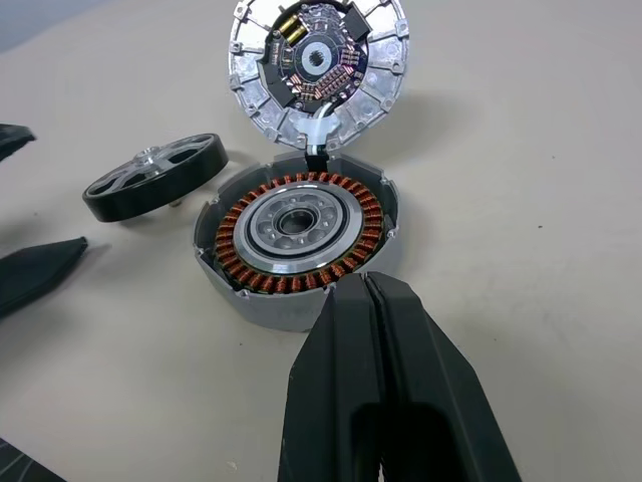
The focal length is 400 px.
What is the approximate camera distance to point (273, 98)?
0.208 metres

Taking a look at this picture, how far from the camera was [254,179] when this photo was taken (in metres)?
0.207

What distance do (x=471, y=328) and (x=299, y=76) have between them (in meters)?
0.148

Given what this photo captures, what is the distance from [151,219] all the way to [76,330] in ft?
0.244

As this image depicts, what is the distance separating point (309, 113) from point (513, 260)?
0.398 feet

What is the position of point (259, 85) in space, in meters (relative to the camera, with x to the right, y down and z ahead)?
(-0.030, -0.081, 0.208)

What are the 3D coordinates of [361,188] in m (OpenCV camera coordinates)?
(0.022, -0.025, 0.194)

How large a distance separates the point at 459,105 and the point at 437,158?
0.176 ft

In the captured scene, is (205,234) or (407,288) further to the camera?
(205,234)

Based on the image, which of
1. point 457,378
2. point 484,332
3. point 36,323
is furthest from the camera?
point 36,323

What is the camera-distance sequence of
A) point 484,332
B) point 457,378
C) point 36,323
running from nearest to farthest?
point 457,378 → point 484,332 → point 36,323

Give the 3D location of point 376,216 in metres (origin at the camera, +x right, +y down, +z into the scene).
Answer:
(0.027, -0.011, 0.176)

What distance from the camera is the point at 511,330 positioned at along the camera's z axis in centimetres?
14.7

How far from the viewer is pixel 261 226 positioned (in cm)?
18.3

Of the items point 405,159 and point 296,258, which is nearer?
point 296,258

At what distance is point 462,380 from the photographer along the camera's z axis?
0.063 metres

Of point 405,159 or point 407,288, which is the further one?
point 405,159

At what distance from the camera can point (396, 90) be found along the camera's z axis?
0.633ft

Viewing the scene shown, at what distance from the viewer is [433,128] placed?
0.791 ft

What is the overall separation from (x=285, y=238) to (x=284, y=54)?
0.100m

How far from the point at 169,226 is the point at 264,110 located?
8.5 cm

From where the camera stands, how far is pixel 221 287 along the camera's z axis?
0.168 metres

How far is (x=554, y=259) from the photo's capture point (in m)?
0.163
